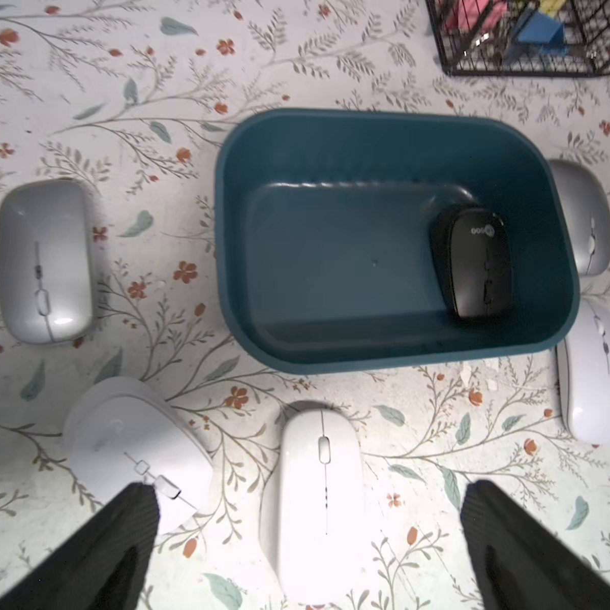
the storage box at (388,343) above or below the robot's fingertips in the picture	above
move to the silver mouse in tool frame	17 centimetres to the left; 1 centimetre up; 15 centimetres forward
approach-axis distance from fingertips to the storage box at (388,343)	16 centimetres
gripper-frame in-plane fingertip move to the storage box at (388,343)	6 centimetres to the right; 6 centimetres down
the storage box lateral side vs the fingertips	right
